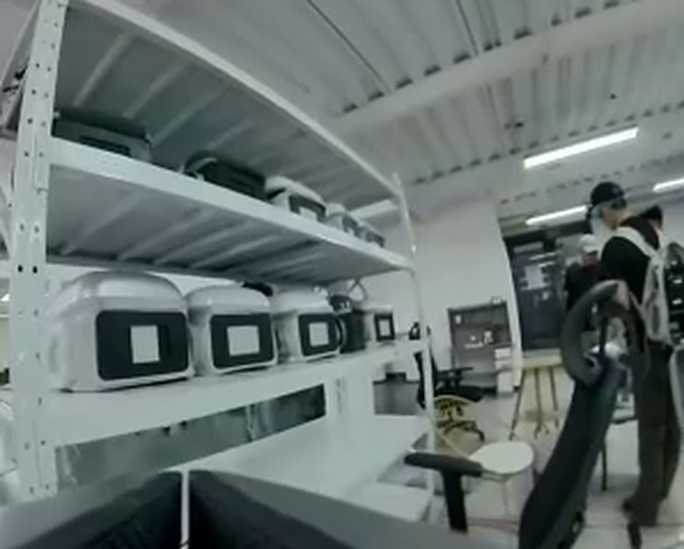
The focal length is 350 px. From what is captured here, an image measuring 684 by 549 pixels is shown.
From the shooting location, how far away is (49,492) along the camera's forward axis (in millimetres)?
285

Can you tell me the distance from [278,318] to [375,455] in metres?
0.71

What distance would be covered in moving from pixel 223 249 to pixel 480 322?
4.81 m

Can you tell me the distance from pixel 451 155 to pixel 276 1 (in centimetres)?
284.1

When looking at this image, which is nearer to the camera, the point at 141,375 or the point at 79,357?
the point at 79,357

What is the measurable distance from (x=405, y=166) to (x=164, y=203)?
3.88 m

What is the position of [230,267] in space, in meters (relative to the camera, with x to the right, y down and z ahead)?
(-0.456, -0.032, 1.414)

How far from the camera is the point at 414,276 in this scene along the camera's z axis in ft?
6.78

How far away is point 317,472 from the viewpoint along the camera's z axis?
1.15 metres

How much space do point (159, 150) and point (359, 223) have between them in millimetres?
1003

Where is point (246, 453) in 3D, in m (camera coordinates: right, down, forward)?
(-0.349, 0.751, 1.315)

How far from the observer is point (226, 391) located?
613 millimetres

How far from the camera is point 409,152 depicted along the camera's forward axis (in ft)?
12.83

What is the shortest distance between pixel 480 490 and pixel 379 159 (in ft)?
10.47

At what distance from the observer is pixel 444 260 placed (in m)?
5.48

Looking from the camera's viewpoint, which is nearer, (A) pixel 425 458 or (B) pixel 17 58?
(B) pixel 17 58

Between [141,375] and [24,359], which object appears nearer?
[24,359]

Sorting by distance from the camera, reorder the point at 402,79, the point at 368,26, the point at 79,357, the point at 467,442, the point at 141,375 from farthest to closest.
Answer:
the point at 467,442, the point at 402,79, the point at 368,26, the point at 141,375, the point at 79,357

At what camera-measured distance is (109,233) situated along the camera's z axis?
2.575 feet

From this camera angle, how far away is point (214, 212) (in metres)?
0.81

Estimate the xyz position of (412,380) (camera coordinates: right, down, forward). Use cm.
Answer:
(111.7, 157.4, 549.8)

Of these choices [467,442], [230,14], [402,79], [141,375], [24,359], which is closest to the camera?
[24,359]

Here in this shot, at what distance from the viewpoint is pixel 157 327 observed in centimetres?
66.0
